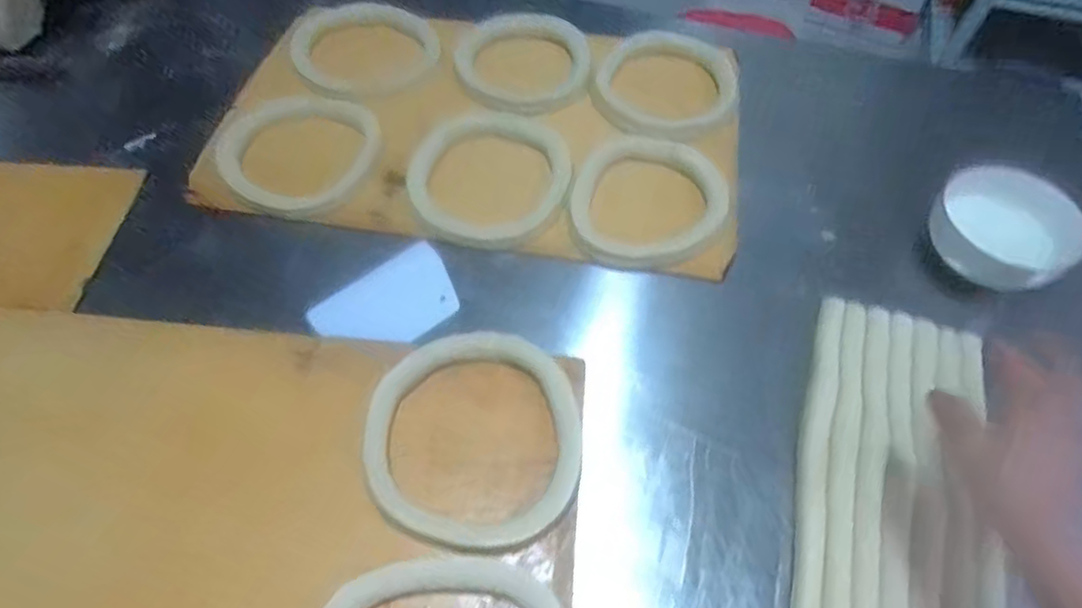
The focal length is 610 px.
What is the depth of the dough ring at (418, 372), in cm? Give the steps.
Endpoints: (361, 442), (582, 441)
Actual size ≈ 21.7 cm
Apparent size = sqrt((582 - 361)^2 + (442 - 441)^2) = 221 px
Depth = focal length * actual size / apparent size = 610 * 21.7 / 221 = 59.9 cm
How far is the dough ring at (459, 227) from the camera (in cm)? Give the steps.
Endpoints: (406, 177), (571, 177)
Actual size ≈ 21.5 cm
Apparent size = 571 - 406 = 165 px
Depth = focal length * actual size / apparent size = 610 * 21.5 / 165 = 79.5 cm
